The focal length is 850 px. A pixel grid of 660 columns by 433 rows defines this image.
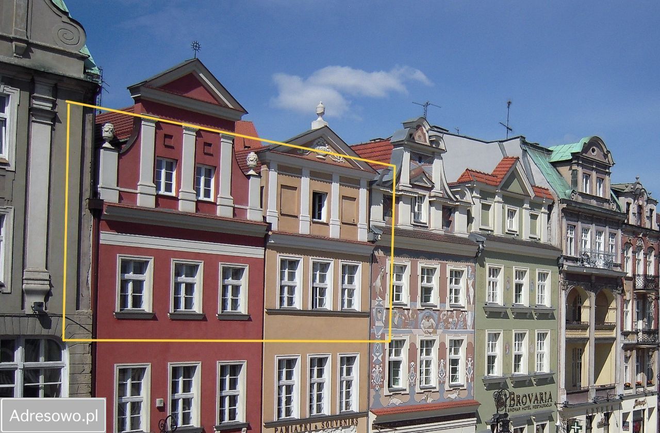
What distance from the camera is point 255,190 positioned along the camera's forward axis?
27844 mm

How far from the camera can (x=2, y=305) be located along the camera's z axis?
21.8 meters

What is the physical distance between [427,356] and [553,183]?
13.3 meters

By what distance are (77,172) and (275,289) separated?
8.06 m

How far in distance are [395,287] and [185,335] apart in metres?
9.93

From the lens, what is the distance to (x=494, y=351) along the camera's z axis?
37.2 metres

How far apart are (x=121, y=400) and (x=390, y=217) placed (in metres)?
13.1

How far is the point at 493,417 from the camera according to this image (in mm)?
32219

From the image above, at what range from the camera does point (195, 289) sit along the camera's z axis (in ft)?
86.1

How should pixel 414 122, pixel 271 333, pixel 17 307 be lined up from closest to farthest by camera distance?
pixel 17 307 → pixel 271 333 → pixel 414 122

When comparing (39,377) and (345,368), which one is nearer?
(39,377)

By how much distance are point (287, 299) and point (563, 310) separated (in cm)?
1793

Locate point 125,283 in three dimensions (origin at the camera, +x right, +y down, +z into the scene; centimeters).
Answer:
(-592, 195, 2455)

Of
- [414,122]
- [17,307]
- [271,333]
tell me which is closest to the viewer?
[17,307]

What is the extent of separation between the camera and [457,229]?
35.6m

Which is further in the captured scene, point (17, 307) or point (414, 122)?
point (414, 122)

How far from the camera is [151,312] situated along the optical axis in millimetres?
24891

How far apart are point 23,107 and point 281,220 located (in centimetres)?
957

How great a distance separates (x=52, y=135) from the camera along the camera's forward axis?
22.8 meters

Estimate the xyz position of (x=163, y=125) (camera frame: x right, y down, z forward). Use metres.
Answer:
(-5.01, -2.74, 25.55)

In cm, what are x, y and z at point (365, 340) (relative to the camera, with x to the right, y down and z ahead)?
(130, 458, 3130)

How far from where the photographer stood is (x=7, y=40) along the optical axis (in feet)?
72.6

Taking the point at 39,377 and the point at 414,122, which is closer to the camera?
the point at 39,377
